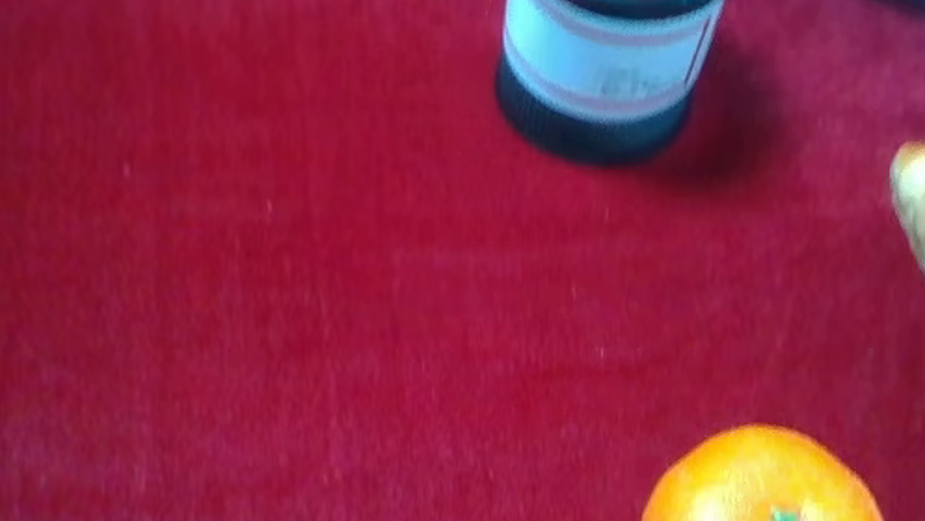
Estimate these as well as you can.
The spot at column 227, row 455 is 0.0 in above the table.
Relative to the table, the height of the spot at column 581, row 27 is 2.7 in.
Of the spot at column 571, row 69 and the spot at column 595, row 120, the spot at column 595, row 120 is lower.
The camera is 14.3 in above the table.
